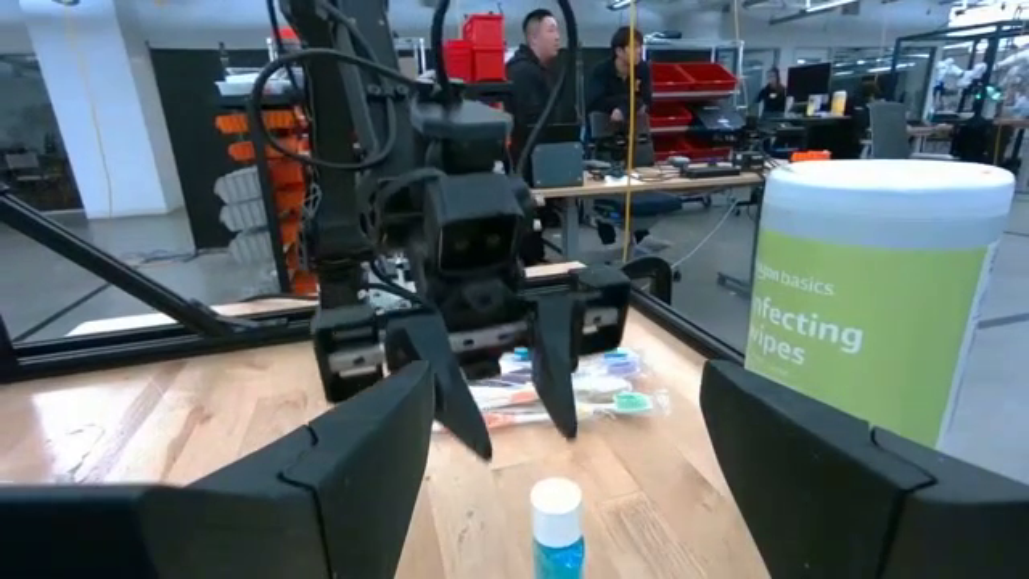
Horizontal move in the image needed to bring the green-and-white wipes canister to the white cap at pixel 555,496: left.
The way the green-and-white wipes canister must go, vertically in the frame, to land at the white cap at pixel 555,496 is down.
